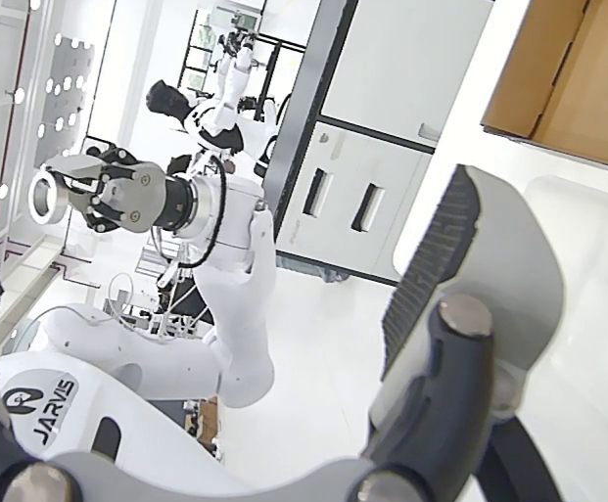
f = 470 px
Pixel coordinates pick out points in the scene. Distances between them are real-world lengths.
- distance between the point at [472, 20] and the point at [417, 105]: 222 millimeters.
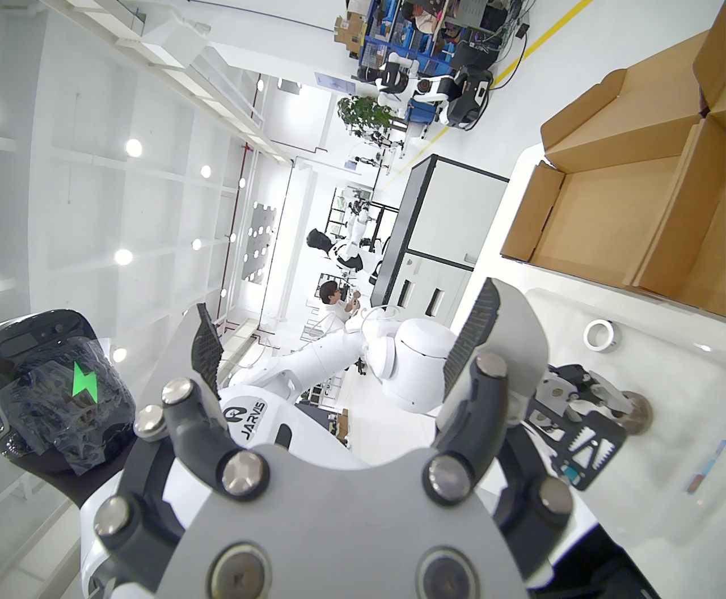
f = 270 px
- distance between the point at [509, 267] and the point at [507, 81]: 3001 millimeters.
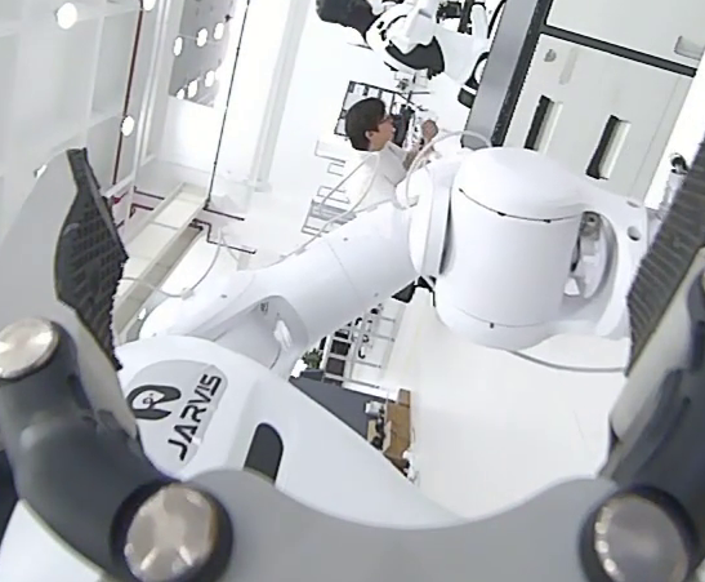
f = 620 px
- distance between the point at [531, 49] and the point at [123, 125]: 6008 millimeters.
